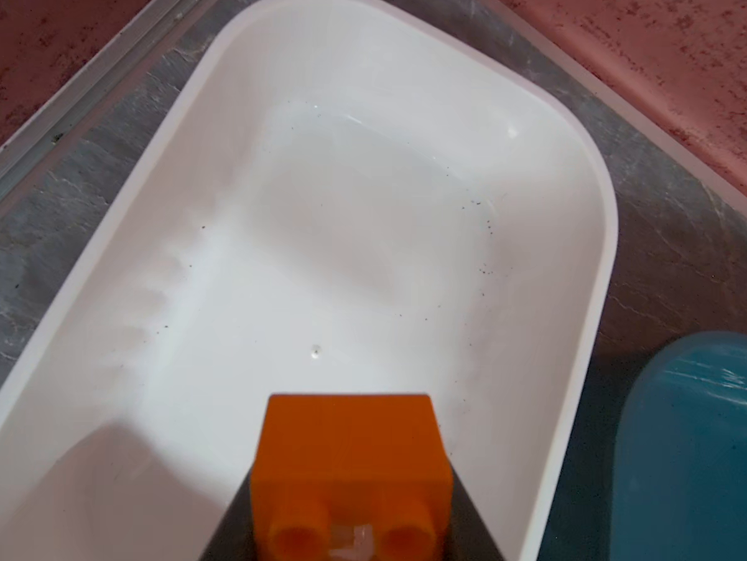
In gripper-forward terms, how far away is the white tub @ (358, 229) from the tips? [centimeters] 13
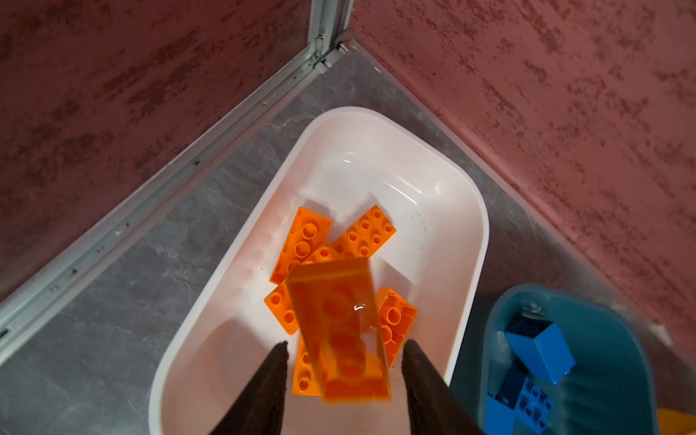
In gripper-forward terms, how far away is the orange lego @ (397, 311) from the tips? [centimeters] 9
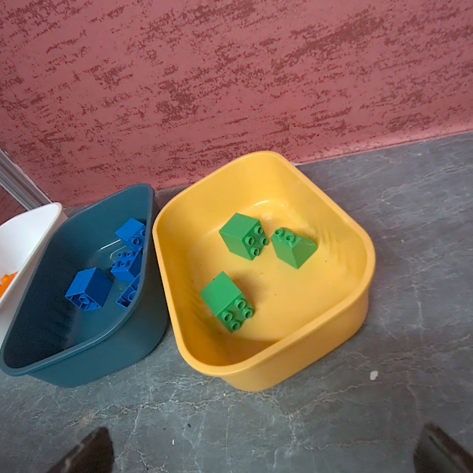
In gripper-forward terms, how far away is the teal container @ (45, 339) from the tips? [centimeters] 22
